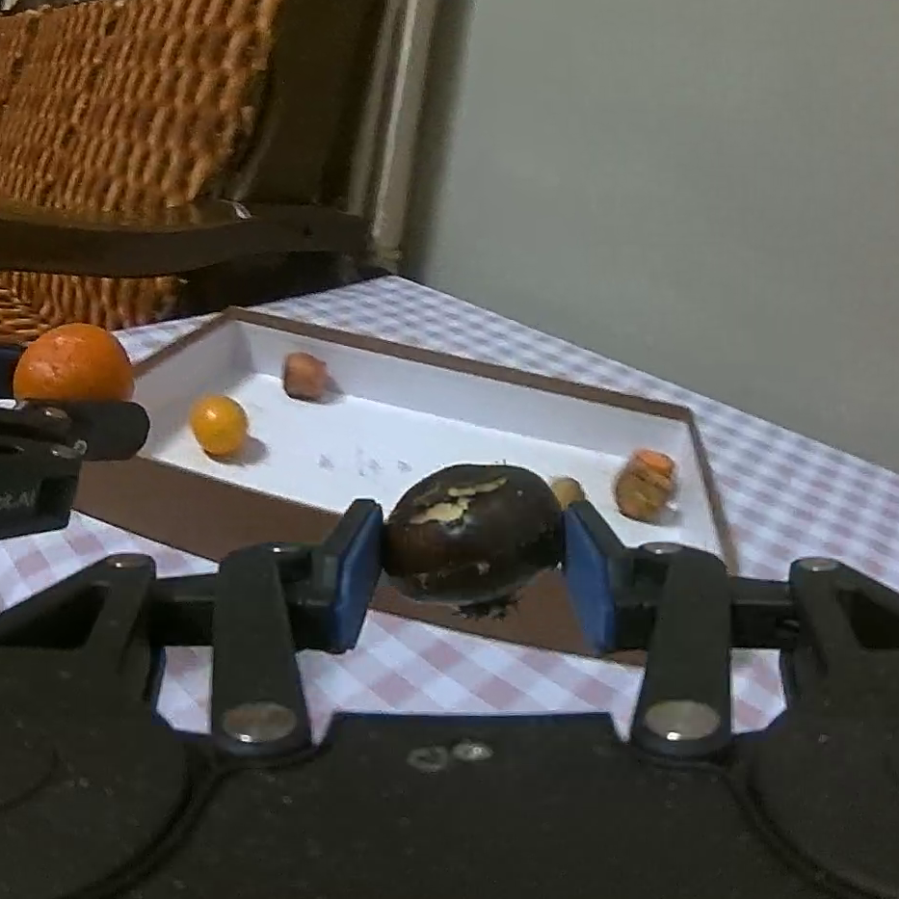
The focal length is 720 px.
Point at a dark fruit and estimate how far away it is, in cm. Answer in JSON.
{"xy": [471, 534], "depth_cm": 12.6}
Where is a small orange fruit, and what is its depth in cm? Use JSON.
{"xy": [75, 359], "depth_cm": 20.1}
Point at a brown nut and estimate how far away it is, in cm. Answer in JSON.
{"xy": [305, 377], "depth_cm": 46.2}
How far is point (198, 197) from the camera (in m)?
0.715
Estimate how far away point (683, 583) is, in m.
0.087
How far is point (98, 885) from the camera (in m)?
0.033
